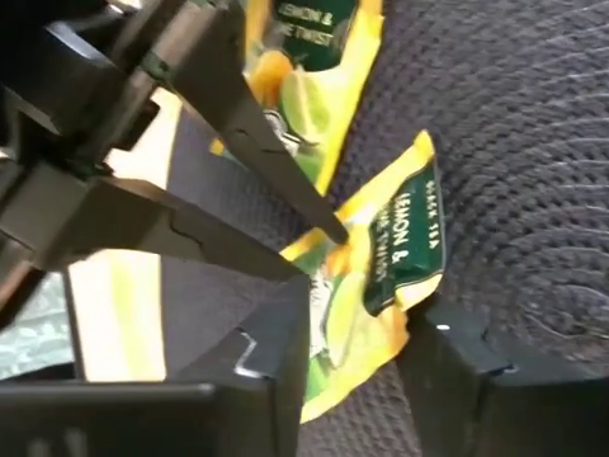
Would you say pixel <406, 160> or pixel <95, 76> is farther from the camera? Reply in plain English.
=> That would be pixel <406, 160>.
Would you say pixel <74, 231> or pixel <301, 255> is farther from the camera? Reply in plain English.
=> That would be pixel <301, 255>.
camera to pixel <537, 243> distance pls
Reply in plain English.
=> 10.3cm, roughly.
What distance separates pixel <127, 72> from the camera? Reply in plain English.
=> The camera is 11.5cm from pixel <127, 72>.
